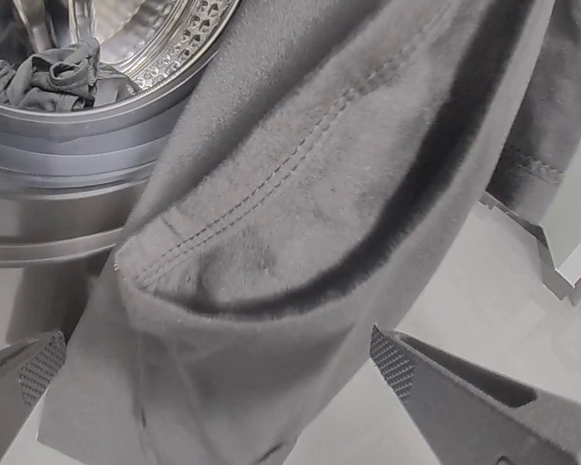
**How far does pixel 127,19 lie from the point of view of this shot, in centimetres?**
37.9 centimetres.

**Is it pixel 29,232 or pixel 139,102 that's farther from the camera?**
Pixel 139,102.

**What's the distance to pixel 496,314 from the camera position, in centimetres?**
107.4 centimetres.

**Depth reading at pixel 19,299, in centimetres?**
21.0 centimetres.

